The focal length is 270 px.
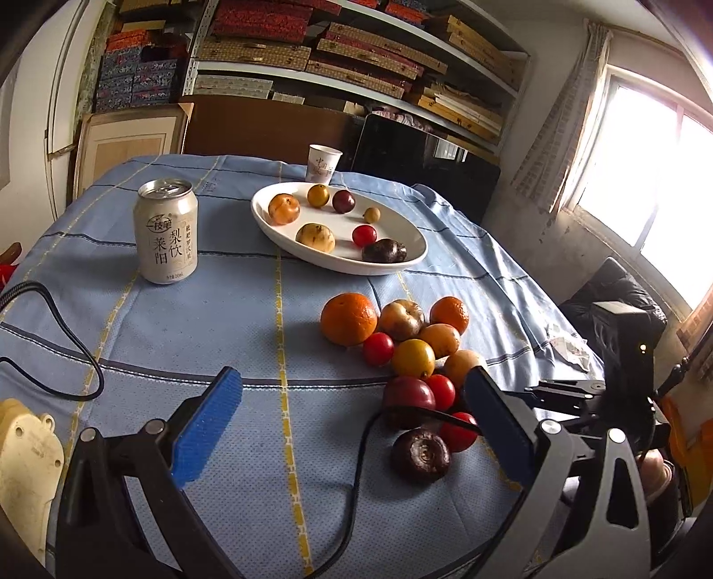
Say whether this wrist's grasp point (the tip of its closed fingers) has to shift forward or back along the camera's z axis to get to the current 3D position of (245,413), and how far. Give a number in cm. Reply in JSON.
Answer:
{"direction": "forward", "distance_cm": 3.2}

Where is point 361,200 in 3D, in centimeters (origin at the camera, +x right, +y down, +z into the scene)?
(1.5, -17.0, 47.8)

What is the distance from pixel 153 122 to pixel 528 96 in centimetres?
224.3

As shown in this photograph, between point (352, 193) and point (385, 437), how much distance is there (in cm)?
41.6

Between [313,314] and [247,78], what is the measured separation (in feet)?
4.444

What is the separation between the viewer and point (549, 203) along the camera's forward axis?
1.176 metres

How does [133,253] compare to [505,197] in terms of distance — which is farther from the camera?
[505,197]

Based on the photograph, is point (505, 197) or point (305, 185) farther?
point (505, 197)

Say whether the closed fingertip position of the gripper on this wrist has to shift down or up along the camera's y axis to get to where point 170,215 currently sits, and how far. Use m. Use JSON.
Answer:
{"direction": "up", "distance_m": 0.100}

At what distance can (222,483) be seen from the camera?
0.119 m

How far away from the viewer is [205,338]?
19.8cm

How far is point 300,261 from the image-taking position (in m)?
0.318

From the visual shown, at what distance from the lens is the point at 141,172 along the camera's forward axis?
0.395 metres

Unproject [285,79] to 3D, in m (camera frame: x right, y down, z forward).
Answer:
(-0.343, -1.101, 1.059)

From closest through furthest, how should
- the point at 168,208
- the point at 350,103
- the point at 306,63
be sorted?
the point at 168,208, the point at 306,63, the point at 350,103

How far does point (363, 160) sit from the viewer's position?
1.268 m

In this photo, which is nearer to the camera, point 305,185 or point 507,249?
point 305,185

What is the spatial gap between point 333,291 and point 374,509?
0.216m

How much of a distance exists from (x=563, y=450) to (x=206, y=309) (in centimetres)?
25.7

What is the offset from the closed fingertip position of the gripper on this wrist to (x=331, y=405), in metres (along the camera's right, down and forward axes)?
(-0.015, 0.047, 0.059)

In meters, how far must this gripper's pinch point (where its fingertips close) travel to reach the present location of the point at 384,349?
0.098

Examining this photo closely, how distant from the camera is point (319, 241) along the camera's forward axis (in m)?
0.286

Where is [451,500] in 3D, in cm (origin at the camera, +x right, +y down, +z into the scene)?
(6.8, 14.2, 14.0)

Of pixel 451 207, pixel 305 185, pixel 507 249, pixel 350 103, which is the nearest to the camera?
pixel 305 185

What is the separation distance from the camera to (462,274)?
0.434m

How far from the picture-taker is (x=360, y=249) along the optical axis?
0.372 meters

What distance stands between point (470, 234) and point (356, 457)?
0.591m
